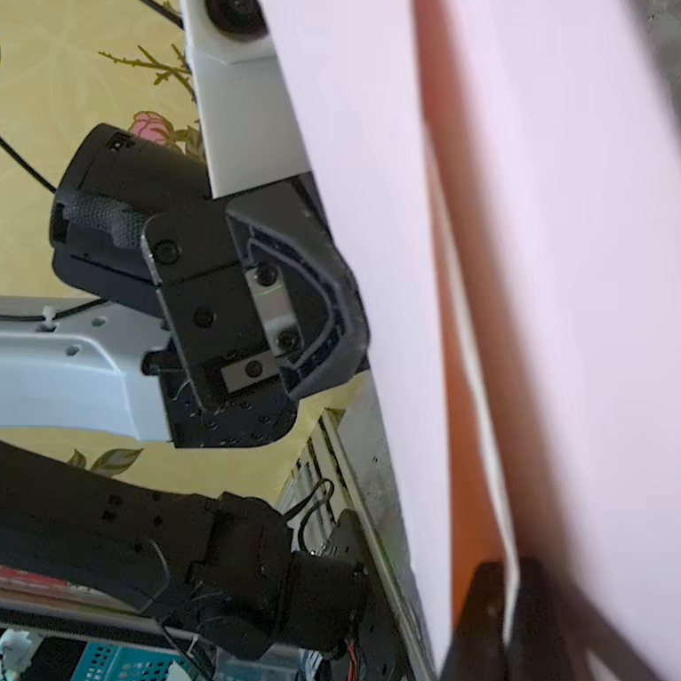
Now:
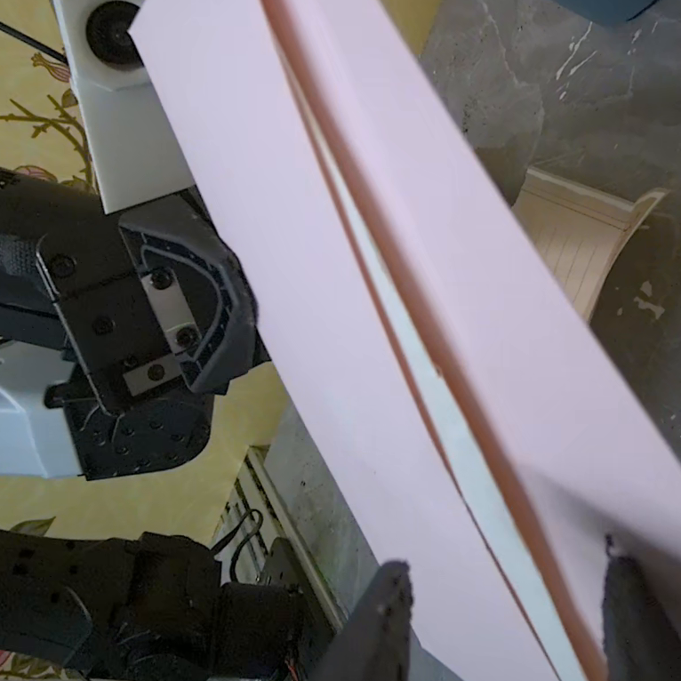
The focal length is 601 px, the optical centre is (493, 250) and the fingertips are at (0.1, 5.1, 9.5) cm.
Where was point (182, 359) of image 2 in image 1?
[282, 363]
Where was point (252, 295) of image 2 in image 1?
[366, 323]
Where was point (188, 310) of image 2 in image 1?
[291, 311]
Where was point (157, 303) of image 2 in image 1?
[260, 298]
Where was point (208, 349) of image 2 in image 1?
[311, 361]
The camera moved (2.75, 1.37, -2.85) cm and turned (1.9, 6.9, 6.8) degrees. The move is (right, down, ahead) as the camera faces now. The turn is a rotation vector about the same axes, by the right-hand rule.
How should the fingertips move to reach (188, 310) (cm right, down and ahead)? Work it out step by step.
Match in image 1: (291, 311)
Lens distortion: small
Corrected for the turn = (291, 311) rotated by (-1.9, -6.9, -6.8) degrees = (216, 364)
Shift in y = 364 − 310 = 54 px
Pixels from centre = 364 − 250 = 114 px
Depth = (focal length × move down − pixels from centre × move ahead) / shift = (601 × 1.37 − 114 × (-2.85)) / 54 = (823.37 − (-324.9)) / 54 = 1148.27 / 54 = 21.3 cm
Right of the camera ≈ -10.9 cm
Down from the camera ≈ 2.0 cm
Offset = (right, down, depth) − fingertips = (-10.9, 2.0, 21.3) − (0.1, 5.1, 9.5) = (-11.0, -3.1, 11.8) cm
Would the fingertips close on that exact spot? no
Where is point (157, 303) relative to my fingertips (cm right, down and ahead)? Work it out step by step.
Match in image 1: (260, 298)
Lens distortion: small
Corrected for the turn = (260, 298) rotated by (-1.9, -6.9, -6.8) degrees = (180, 355)
Shift in y = 355 − 303 = 52 px
Pixels from centre = 355 − 250 = 105 px
Depth = (focal length × move down − pixels from centre × move ahead) / shift = (601 × 1.37 − 105 × (-2.85)) / 52 = (823.37 − (-299.25)) / 52 = 1122.62 / 52 = 21.6 cm
Right of the camera = (x − centre x) × depth / focal length = (157 − 493) × 21.6 / 601 = -12.1 cm
Down from the camera = (y − centre y) × depth / focal length = (303 − 250) × 21.6 / 601 = 1.9 cm
Offset = (right, down, depth) − fingertips = (-12.1, 1.9, 21.6) − (0.1, 5.1, 9.5) = (-12.2, -3.2, 12.1) cm
Would the fingertips close on that exact spot? no
